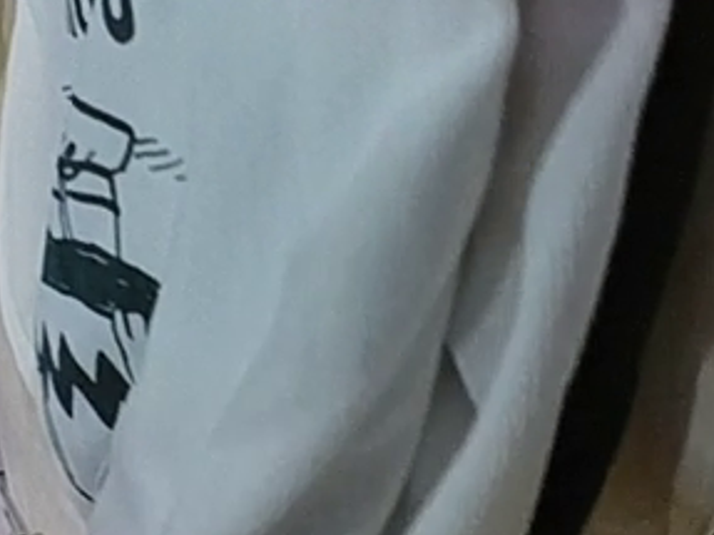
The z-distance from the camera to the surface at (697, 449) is 104 mm.
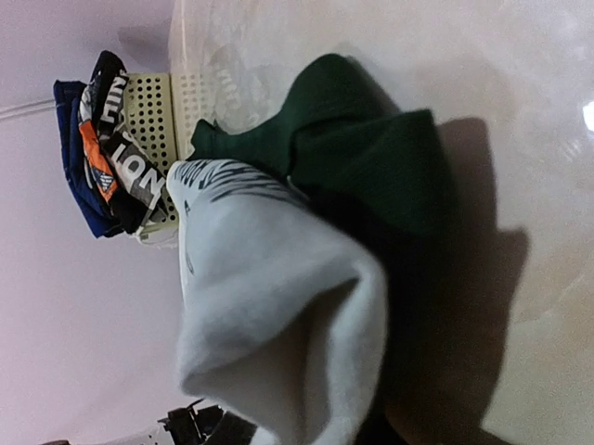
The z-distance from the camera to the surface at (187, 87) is 314 mm.
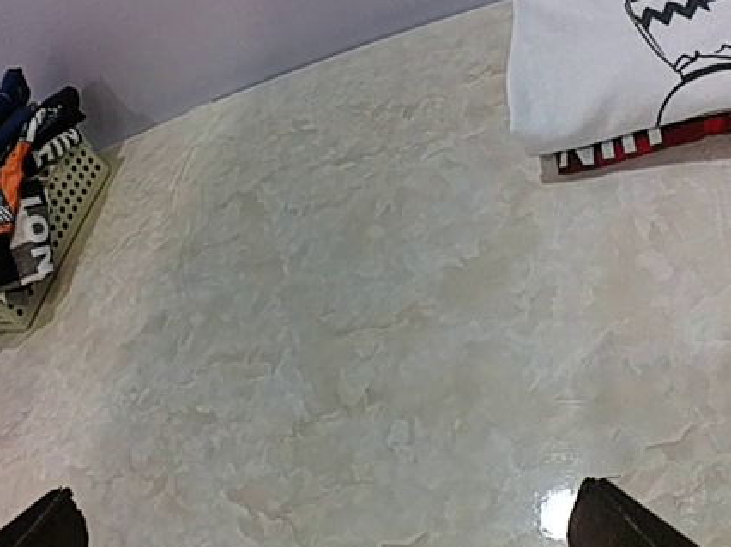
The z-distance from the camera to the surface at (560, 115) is 348 mm.
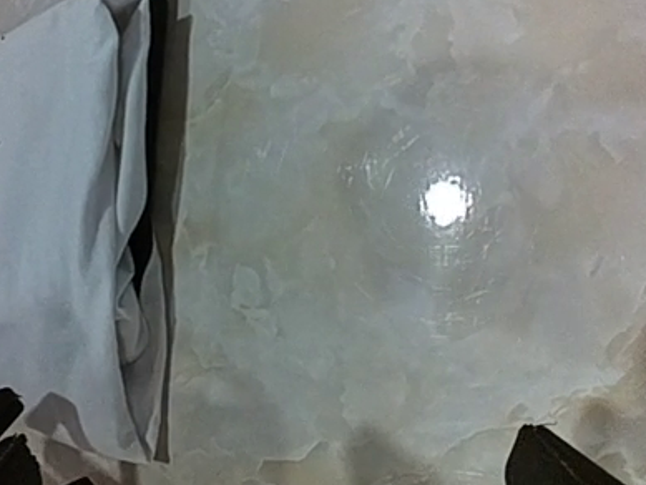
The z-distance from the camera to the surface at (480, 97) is 184 mm.
